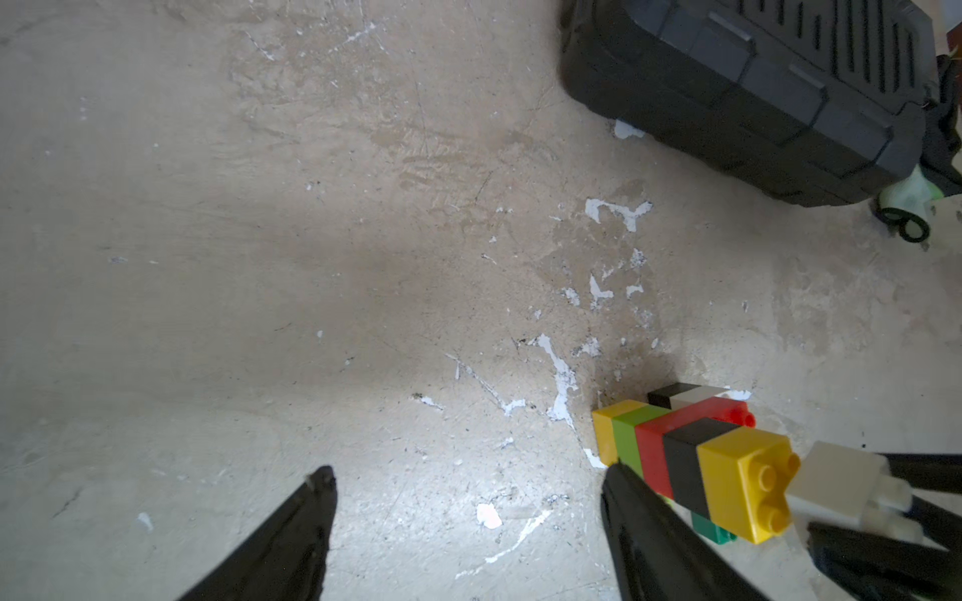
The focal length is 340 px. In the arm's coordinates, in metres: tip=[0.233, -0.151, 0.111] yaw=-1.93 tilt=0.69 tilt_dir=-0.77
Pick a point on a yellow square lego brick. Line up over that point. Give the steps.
Yellow square lego brick: pixel (749, 464)
Spot straight below the gripper: (421, 418)
Gap right in the image ≈ 0.115 m
Gap up in the image ≈ -0.007 m
Image right, in the arm's axes = (cos(yaw), sin(yaw)) = (cos(-1.93), sin(-1.93)) = (-0.352, -0.936)
Image up, in the arm's axes = (-sin(yaw), cos(yaw)) = (0.936, -0.352)
Move = gap right × image right + gap up × image up = 0.115 × (-0.352, -0.936) + (-0.007) × (0.936, -0.352) = (-0.047, -0.105) m
Target = tip + move = (0.233, -0.151) + (-0.047, -0.105) = (0.186, -0.256) m
Distance to move = √((-0.047)² + (-0.105)²) = 0.115 m
Already lined up (within 0.02 m)? 0.115 ≥ 0.02, so no
